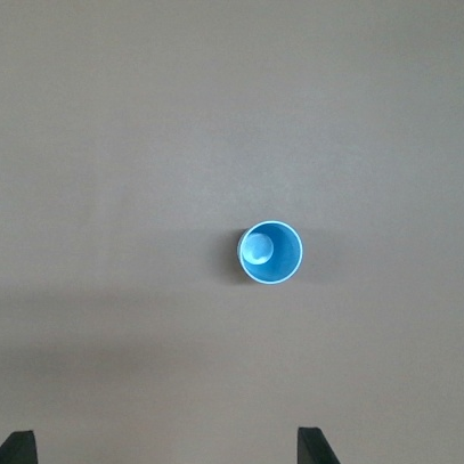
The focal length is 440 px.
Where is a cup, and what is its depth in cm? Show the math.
Pixel: (270, 247)
Endpoints: (243, 266), (299, 238)
Apparent size = √((299 − 243)² + (266 − 238)²) = 63 px
True size ≈ 9.1 cm
Distance from the camera = focal length × true size ÷ apparent size = 440 × 9.1 ÷ 63 = 63.6 cm
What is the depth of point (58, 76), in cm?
61.8
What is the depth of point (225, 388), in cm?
68.0
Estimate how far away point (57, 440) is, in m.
0.685
